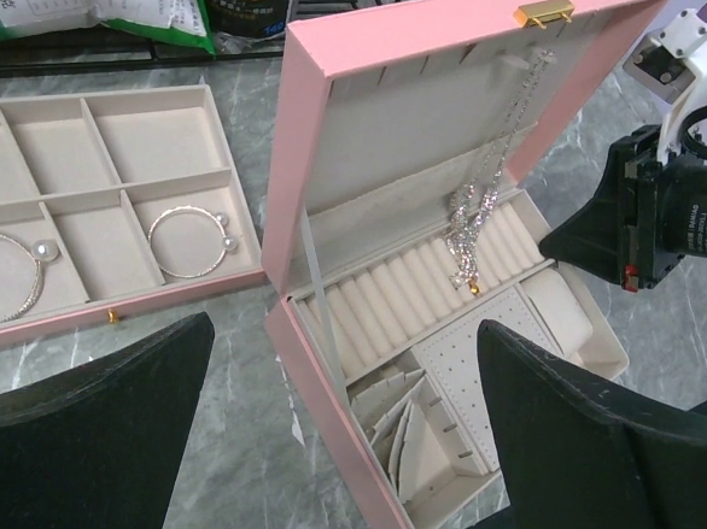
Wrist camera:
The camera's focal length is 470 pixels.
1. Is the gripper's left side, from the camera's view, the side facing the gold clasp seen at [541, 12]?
No
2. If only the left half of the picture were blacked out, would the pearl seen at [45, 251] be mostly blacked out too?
Yes
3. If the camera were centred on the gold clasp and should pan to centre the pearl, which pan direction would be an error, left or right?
Right
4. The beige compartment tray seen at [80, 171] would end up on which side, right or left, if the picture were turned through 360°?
Left
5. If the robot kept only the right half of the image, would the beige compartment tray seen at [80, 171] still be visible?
No
